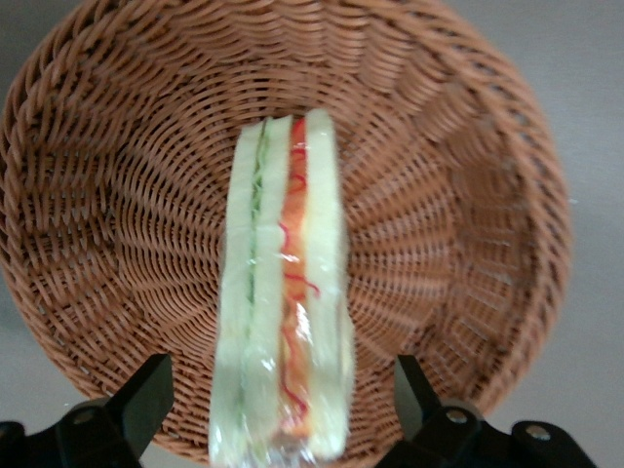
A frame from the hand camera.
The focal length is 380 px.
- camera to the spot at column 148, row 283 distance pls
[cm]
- 24.9 cm
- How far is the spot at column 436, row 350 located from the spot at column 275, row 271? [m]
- 0.136 m
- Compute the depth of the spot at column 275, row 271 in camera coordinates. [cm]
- 15.2 cm
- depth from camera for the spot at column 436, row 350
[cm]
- 23.5 cm
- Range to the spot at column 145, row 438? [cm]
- 12.5 cm
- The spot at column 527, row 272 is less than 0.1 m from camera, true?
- no
